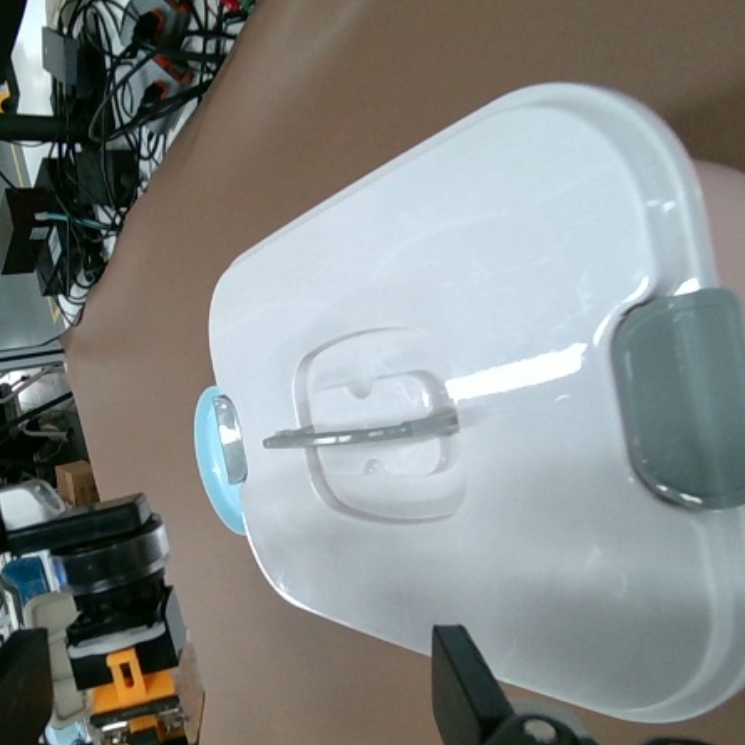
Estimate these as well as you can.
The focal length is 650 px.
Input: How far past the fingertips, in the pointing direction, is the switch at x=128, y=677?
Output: 71mm.
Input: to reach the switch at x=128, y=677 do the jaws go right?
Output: Nope.
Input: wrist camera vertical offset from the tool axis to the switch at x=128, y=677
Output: Down by 51mm.
